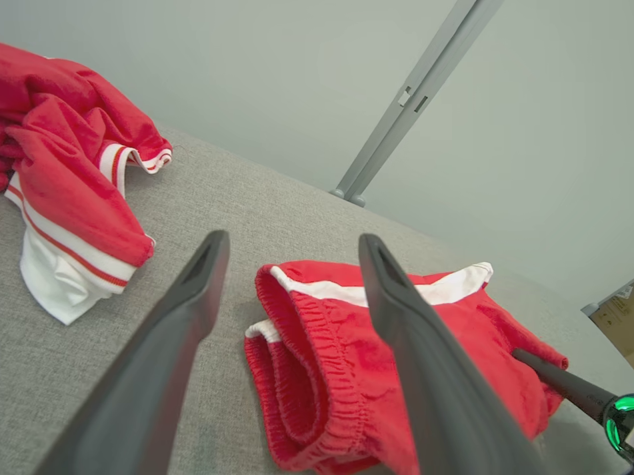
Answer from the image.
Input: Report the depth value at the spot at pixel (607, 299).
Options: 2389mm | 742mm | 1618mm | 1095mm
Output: 1095mm
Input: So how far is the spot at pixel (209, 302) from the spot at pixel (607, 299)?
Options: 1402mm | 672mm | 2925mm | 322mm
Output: 1402mm
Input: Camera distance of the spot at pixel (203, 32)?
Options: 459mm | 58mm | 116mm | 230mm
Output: 459mm
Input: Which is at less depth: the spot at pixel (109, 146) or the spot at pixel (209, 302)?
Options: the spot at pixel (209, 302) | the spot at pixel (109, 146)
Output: the spot at pixel (209, 302)
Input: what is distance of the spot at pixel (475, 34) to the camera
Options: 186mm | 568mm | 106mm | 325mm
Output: 568mm
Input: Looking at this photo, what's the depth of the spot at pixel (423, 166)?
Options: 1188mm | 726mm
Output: 726mm
